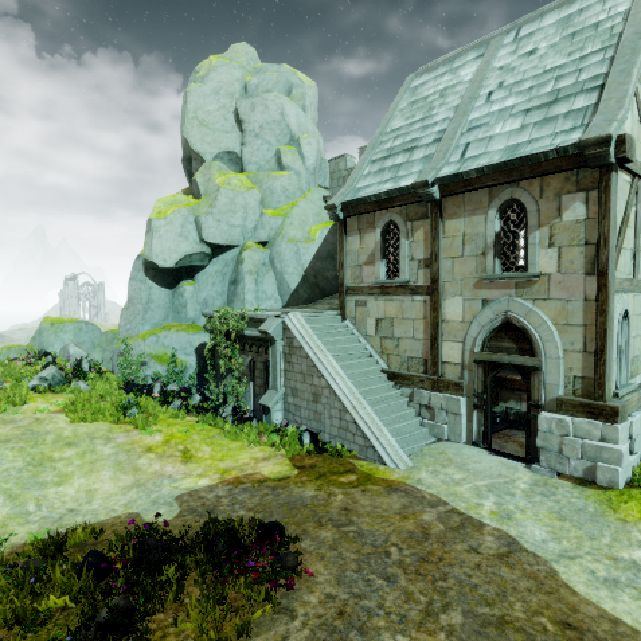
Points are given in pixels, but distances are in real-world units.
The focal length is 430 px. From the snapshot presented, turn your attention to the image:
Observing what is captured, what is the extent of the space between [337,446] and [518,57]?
42.9 ft

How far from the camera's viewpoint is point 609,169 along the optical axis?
9.30 meters

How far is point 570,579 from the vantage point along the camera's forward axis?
662 cm

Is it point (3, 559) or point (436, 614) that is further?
point (3, 559)

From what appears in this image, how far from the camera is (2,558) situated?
23.0ft

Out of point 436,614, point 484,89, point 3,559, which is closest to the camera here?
point 436,614

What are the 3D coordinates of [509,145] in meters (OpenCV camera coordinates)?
(4.91, -4.54, 11.24)

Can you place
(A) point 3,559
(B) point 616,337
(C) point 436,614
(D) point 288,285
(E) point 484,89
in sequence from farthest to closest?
(D) point 288,285 → (E) point 484,89 → (B) point 616,337 → (A) point 3,559 → (C) point 436,614

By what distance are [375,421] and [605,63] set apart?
10678 millimetres

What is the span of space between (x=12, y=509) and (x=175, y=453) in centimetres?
370

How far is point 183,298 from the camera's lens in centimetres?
2094

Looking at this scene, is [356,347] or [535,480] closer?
[535,480]

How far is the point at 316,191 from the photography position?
74.1ft

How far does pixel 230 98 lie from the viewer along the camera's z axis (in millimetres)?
24007

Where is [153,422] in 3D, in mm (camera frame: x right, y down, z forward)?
(-4986, 3046, 12754)

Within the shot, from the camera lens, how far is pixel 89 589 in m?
6.12

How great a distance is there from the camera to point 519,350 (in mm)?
11031

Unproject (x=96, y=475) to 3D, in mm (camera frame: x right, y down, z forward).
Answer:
(-5445, 3741, 10333)

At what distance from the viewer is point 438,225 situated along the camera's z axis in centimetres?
1251

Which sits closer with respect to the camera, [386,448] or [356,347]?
[386,448]

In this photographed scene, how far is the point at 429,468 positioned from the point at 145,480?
701cm

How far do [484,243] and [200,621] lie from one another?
10.4 meters

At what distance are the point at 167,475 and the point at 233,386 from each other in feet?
22.3
